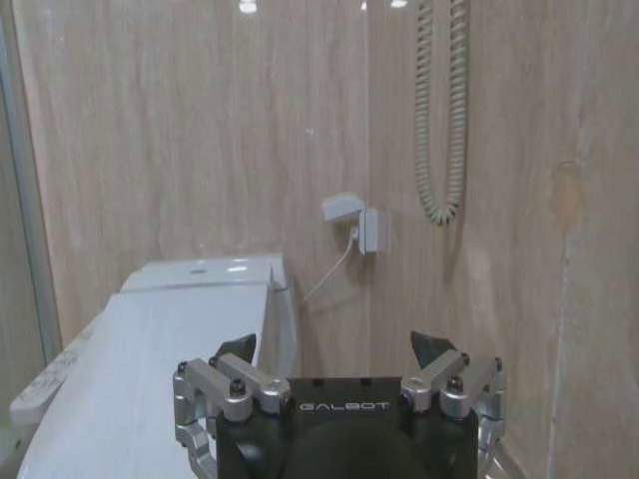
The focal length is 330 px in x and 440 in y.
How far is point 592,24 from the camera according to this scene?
0.742 feet

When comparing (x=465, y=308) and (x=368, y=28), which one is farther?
(x=368, y=28)

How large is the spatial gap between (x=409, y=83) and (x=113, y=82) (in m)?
0.918

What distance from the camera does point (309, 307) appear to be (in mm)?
1096

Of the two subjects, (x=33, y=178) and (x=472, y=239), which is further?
(x=33, y=178)

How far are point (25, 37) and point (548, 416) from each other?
1.428 m

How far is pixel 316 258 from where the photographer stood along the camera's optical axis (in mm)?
1082

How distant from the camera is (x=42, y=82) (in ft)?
3.311

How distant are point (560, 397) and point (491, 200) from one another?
0.160 meters

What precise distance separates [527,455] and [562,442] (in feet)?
0.163

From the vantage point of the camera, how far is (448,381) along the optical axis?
0.480 ft

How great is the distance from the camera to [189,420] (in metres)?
0.158

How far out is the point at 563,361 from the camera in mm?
255

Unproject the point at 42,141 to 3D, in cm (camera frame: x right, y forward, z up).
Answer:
(-89.3, 102.4, 24.7)

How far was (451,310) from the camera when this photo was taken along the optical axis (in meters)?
0.451

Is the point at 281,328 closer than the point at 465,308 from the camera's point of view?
No

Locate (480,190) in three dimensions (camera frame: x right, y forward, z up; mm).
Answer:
(185, 374, 47)

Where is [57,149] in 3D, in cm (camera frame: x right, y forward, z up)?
(-84.6, 102.4, 22.8)

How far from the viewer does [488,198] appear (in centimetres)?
35.9

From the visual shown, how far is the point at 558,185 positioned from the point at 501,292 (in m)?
0.107

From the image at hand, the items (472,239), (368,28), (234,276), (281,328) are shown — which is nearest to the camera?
(472,239)

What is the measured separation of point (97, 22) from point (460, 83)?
3.651ft

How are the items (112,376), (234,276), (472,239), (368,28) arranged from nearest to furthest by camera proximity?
(472,239), (112,376), (234,276), (368,28)
